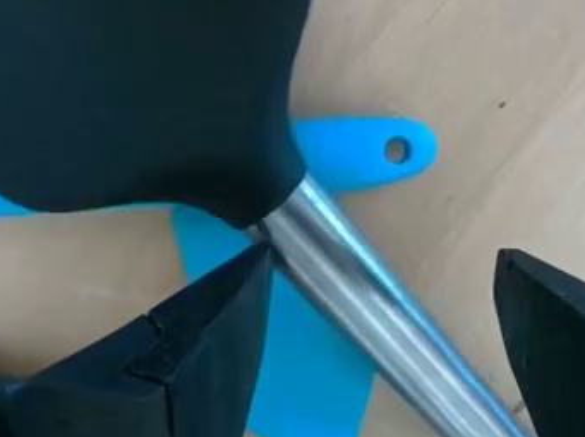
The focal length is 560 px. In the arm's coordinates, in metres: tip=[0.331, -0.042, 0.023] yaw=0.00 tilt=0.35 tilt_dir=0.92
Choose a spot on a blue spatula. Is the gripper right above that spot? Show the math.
Blue spatula: at (342, 143)
Going straight down, the gripper lands at: (362, 257)
Offset right in the picture ≈ -0.001 m
Offset up in the picture ≈ 0.025 m
Picture right, in the arm's axes = (cos(yaw), sin(yaw)) = (cos(0.00), sin(0.00)) = (1.000, 0.000)
Picture up, in the arm's axes = (-sin(yaw), cos(yaw)) = (0.000, 1.000)
Move = offset right × picture right + offset up × picture up = -0.001 × (1.000, 0.000) + 0.025 × (0.000, 1.000) = (-0.001, 0.025) m
Target = tip + move = (0.331, -0.042) + (-0.001, 0.025) = (0.330, -0.017) m
Distance to move = √((-0.001)² + 0.025²) = 0.025 m
Lined up (within 0.02 m)? 0.025 ≥ 0.02, so no
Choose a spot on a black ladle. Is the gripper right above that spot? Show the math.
Black ladle: at (50, 24)
Going straight down, the gripper lands at: (362, 257)
Offset right in the picture ≈ -0.061 m
Offset up in the picture ≈ 0.047 m
Picture right, in the arm's axes = (cos(yaw), sin(yaw)) = (cos(0.00), sin(0.00)) = (1.000, 0.000)
Picture up, in the arm's axes = (-sin(yaw), cos(yaw)) = (0.000, 1.000)
Move = offset right × picture right + offset up × picture up = -0.061 × (1.000, 0.000) + 0.047 × (0.000, 1.000) = (-0.061, 0.047) m
Target = tip + move = (0.331, -0.042) + (-0.061, 0.047) = (0.270, 0.005) m
Distance to move = √((-0.061)² + 0.047²) = 0.077 m
Lined up (within 0.02 m)? 0.077 ≥ 0.02, so no
